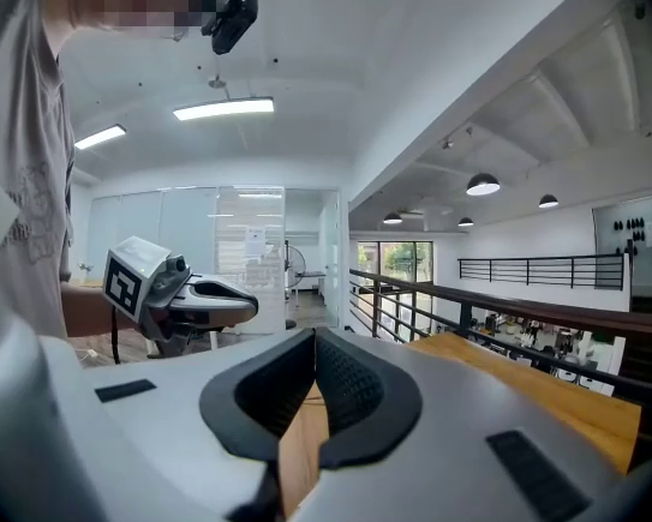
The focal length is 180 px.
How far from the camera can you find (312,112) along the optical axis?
2347mm

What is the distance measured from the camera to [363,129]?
2.149 metres

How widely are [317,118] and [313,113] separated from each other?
10.7 centimetres

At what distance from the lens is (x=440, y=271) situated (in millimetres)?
6499

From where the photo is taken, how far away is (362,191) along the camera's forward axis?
2.379 m

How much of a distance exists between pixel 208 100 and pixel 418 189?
5.545 metres

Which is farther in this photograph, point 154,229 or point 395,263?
point 395,263

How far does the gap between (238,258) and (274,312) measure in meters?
0.994

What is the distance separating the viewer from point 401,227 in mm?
5470

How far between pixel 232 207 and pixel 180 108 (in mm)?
1557

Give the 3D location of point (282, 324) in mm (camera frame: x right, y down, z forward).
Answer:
(-664, 1000, 2730)

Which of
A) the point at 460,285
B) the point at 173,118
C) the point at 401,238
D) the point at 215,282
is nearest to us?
the point at 215,282

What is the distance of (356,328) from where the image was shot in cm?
269.6

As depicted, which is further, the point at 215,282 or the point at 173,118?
the point at 173,118

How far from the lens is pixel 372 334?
87.71 inches

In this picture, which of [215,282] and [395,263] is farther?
[395,263]

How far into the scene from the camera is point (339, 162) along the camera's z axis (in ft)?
9.269

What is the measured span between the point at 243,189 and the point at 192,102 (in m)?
1.617

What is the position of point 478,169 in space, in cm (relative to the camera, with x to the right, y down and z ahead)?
(397.9, -224.7, 355.6)

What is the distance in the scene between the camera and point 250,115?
7.217ft

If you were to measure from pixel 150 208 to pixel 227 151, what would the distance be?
1.703 m

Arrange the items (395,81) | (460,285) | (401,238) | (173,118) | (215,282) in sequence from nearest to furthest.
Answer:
(215,282) < (395,81) < (173,118) < (401,238) < (460,285)

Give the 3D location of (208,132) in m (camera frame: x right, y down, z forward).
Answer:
(-2.075, -2.231, 2.370)
